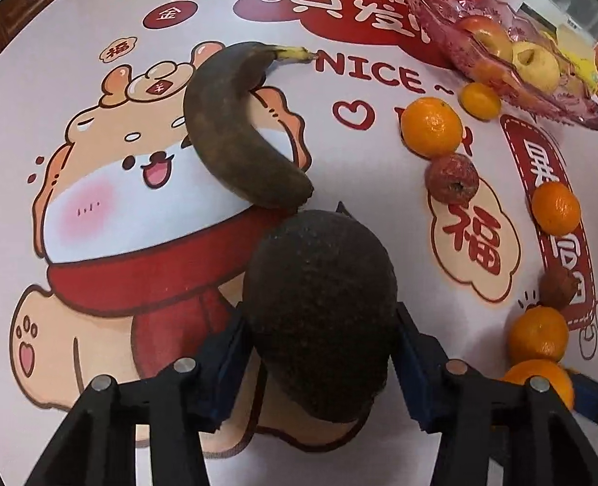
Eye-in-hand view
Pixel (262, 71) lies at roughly 17 cm from the camera.
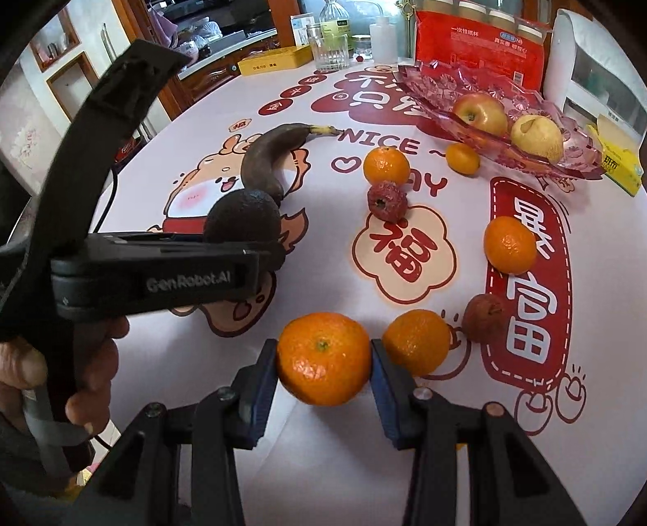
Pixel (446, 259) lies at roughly 17 cm from the camera.
